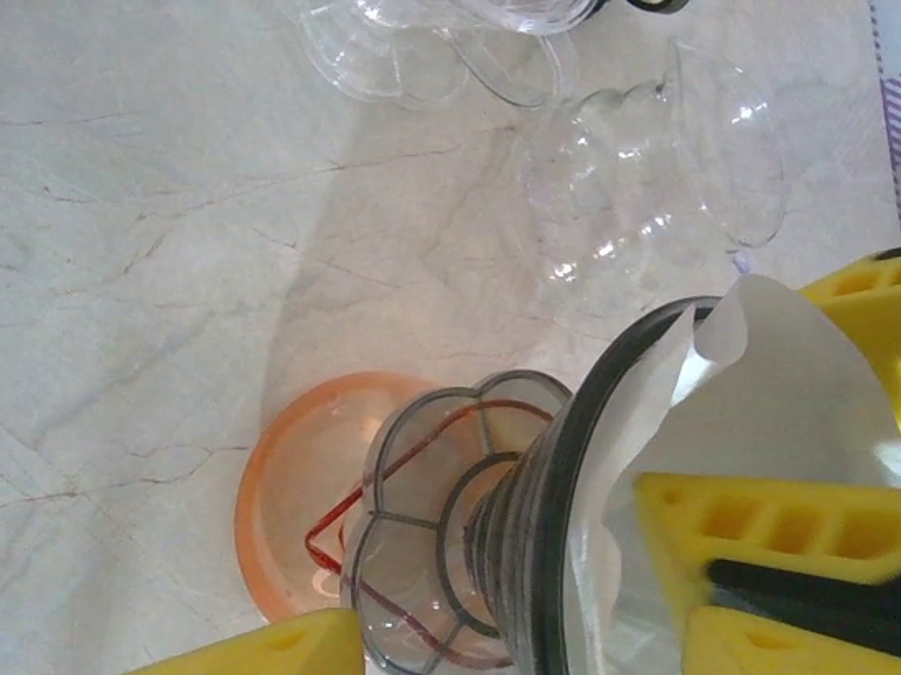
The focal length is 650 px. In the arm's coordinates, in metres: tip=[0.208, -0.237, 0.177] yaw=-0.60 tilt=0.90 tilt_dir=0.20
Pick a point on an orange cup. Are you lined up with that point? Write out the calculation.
Orange cup: pixel (280, 511)
Spot straight below the gripper: (522, 642)
Offset right in the picture ≈ 0.024 m (measured in the arm's xy plane; from this camera angle, the point appears left of the landing spot)
Offset up in the picture ≈ 0.014 m
Picture right, in the arm's axes = (cos(yaw), sin(yaw)) = (cos(-0.60), sin(-0.60)) = (0.825, -0.565)
Picture up, in the arm's axes = (-sin(yaw), cos(yaw)) = (0.565, 0.825)
Move = offset right · picture right + offset up · picture up = 0.024 · (0.825, -0.565) + 0.014 · (0.565, 0.825) = (0.028, -0.002) m
Target = tip + move = (0.208, -0.237) + (0.028, -0.002) = (0.236, -0.239) m
Distance to move = √(0.028² + (-0.002)²) = 0.028 m
Lined up (within 0.02 m)? 0.028 ≥ 0.02, so no
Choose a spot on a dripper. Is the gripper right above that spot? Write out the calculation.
Dripper: pixel (478, 544)
Spot straight below the gripper: (522, 642)
Offset right in the picture ≈ 0.030 m (measured in the arm's xy plane; from this camera angle, the point appears left of the landing spot)
Offset up in the picture ≈ 0.009 m
Picture right, in the arm's axes = (cos(yaw), sin(yaw)) = (cos(-0.60), sin(-0.60)) = (0.825, -0.565)
Picture up, in the arm's axes = (-sin(yaw), cos(yaw)) = (0.565, 0.825)
Move = offset right · picture right + offset up · picture up = 0.030 · (0.825, -0.565) + 0.009 · (0.565, 0.825) = (0.030, -0.010) m
Target = tip + move = (0.208, -0.237) + (0.030, -0.010) = (0.238, -0.247) m
Distance to move = √(0.030² + (-0.010)²) = 0.032 m
Lined up (within 0.02 m)? 0.032 ≥ 0.02, so no
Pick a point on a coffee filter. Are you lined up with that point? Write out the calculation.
Coffee filter: pixel (774, 395)
Spot straight below the gripper: (522, 642)
Offset right in the picture ≈ 0.056 m
Offset up in the picture ≈ 0.039 m
Picture right, in the arm's axes = (cos(yaw), sin(yaw)) = (cos(-0.60), sin(-0.60)) = (0.825, -0.565)
Picture up, in the arm's axes = (-sin(yaw), cos(yaw)) = (0.565, 0.825)
Move = offset right · picture right + offset up · picture up = 0.056 · (0.825, -0.565) + 0.039 · (0.565, 0.825) = (0.068, 0.001) m
Target = tip + move = (0.208, -0.237) + (0.068, 0.001) = (0.276, -0.236) m
Distance to move = √(0.068² + 0.001²) = 0.068 m
Lined up (within 0.02 m)? 0.068 ≥ 0.02, so no
